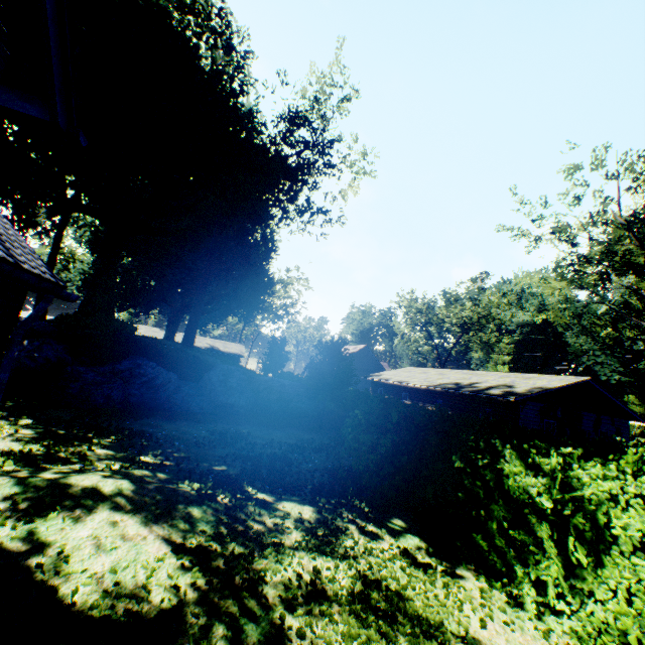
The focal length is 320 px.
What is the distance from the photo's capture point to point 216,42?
22.8 metres

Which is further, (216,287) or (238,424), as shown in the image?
(216,287)

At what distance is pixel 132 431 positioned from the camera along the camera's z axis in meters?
10.2

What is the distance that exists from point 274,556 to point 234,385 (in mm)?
13425

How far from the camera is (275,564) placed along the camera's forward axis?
4.75m

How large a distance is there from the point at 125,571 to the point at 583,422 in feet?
87.8

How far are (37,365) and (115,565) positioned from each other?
41.5 feet

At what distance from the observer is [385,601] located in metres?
4.46

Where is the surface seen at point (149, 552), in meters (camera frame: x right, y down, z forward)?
(-2.33, 3.10, 4.34)

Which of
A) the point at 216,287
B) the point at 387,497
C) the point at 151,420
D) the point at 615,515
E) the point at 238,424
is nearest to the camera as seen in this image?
the point at 615,515

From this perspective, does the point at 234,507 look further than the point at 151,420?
No

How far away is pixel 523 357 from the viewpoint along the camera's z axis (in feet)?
248

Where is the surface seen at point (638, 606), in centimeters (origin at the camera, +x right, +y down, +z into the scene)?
(363, 326, 370)

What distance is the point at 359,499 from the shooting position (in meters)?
7.77

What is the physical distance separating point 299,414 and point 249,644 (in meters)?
15.6

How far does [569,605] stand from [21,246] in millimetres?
9449

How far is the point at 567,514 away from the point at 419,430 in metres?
3.13

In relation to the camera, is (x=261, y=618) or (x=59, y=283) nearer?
(x=261, y=618)

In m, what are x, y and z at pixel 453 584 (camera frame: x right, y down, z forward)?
(2.09, 4.18, 5.16)

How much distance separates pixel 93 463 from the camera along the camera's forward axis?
7.20m

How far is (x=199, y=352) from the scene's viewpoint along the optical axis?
790 inches

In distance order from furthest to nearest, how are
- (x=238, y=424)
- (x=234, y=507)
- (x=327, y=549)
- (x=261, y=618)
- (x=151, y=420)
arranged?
(x=238, y=424), (x=151, y=420), (x=234, y=507), (x=327, y=549), (x=261, y=618)

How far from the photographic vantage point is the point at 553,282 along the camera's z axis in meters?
33.5
